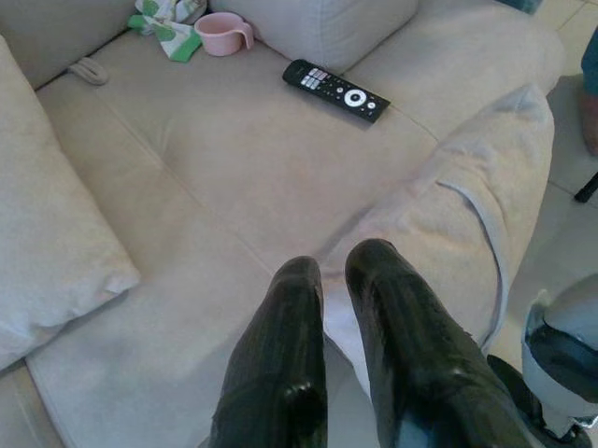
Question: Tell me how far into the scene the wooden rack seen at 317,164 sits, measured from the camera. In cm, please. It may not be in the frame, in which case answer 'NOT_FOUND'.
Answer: NOT_FOUND

